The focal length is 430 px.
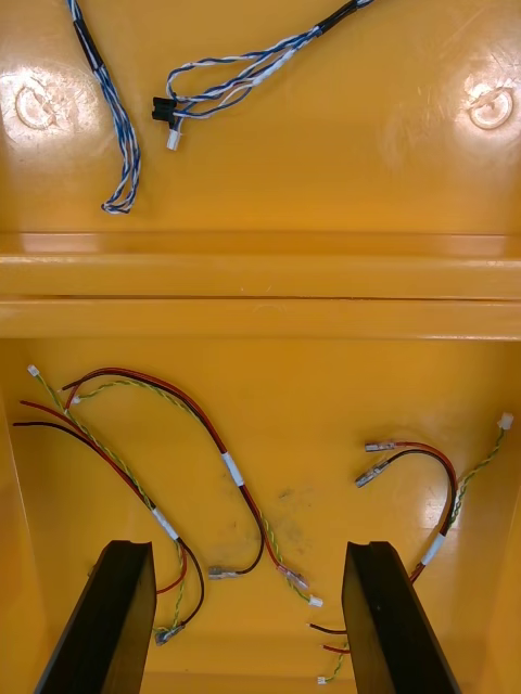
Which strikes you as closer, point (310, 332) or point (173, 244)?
point (310, 332)

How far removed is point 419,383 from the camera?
23.2 cm

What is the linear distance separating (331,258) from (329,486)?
152 mm

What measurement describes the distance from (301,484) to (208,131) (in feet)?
0.638

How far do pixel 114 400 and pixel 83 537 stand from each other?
0.099 meters

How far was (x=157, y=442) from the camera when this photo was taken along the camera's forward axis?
24.5 centimetres

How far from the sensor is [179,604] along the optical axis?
280 mm

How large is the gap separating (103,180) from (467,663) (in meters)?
0.379

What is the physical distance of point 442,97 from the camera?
19.1 cm

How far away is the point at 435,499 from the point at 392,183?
18.1 centimetres

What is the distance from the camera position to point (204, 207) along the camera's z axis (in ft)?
0.681

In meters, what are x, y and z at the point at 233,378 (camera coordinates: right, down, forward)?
(-0.010, 0.018, 0.233)

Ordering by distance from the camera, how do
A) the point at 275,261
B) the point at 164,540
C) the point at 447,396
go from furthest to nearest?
1. the point at 164,540
2. the point at 447,396
3. the point at 275,261

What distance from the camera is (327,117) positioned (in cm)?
19.4

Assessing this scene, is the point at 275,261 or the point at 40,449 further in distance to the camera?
the point at 40,449

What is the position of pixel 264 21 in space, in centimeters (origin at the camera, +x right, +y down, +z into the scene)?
(0.5, -14.1, 18.3)

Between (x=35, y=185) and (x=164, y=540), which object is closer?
(x=35, y=185)

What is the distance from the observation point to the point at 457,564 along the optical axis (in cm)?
26.7

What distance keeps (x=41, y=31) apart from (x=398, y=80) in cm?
16.0

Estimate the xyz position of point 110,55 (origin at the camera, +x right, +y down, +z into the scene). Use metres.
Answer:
(-0.063, -0.130, 0.189)

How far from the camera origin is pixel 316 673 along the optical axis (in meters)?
0.297

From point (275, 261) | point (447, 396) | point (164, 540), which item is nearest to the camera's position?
point (275, 261)

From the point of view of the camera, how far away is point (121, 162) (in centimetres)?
20.3
